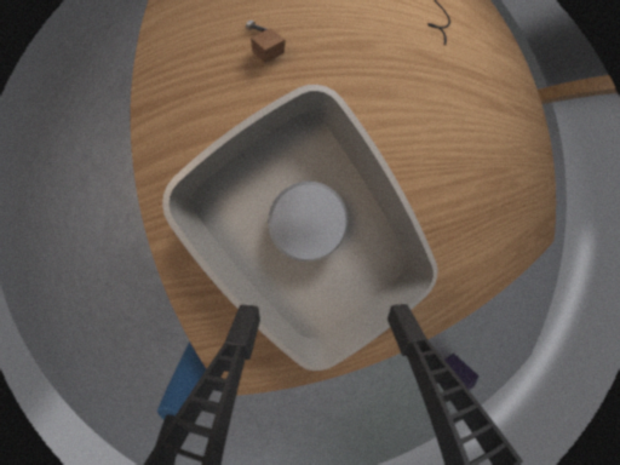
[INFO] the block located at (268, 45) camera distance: 17.6 centimeters
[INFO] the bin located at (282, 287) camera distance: 25.7 centimeters
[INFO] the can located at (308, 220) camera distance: 21.3 centimeters
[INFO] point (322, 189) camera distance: 21.0 centimeters
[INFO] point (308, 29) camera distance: 20.3 centimeters
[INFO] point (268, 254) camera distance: 24.7 centimeters
